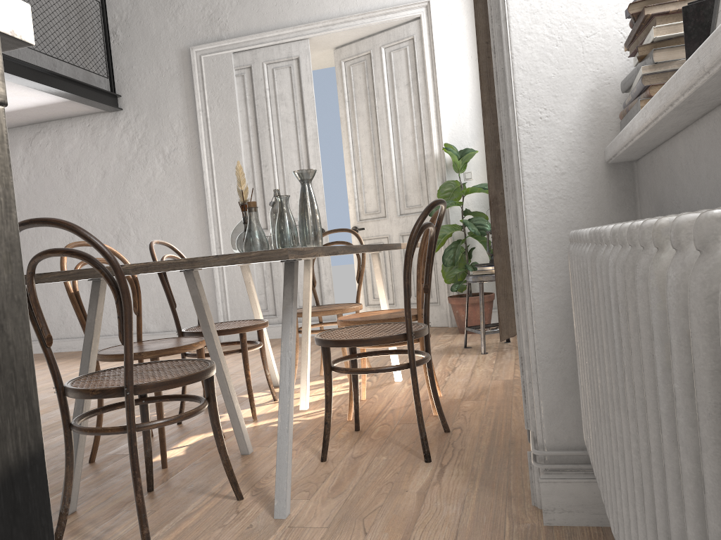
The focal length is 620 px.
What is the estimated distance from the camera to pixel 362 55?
6.05 m

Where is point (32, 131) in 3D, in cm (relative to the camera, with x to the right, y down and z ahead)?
(-351, -154, 669)

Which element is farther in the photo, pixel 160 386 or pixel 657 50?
pixel 160 386

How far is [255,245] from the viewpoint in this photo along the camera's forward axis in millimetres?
2408

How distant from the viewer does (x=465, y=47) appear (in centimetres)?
551

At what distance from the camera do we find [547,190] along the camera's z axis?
1.58 meters

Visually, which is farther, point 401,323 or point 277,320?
point 277,320

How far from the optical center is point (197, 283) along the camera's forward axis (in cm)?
218

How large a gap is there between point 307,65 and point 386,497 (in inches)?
191

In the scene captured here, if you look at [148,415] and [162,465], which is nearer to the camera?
[148,415]

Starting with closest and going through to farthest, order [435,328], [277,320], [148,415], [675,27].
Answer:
[675,27], [148,415], [435,328], [277,320]

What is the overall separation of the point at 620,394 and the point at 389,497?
1.28 m

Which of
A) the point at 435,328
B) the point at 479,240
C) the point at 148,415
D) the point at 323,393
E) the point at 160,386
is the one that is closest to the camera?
the point at 160,386

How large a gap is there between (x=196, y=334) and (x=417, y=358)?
1.75 meters

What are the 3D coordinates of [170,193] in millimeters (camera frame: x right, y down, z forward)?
(-1921, -835, 6322)

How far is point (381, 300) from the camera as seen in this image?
3360mm

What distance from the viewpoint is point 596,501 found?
5.18ft

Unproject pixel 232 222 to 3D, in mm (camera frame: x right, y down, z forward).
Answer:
(-1270, -523, 6173)

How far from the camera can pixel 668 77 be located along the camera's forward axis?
1210 mm

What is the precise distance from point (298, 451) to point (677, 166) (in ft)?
5.85

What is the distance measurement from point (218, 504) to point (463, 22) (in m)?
4.81

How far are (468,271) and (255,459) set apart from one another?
3222 millimetres

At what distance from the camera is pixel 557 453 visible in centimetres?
160
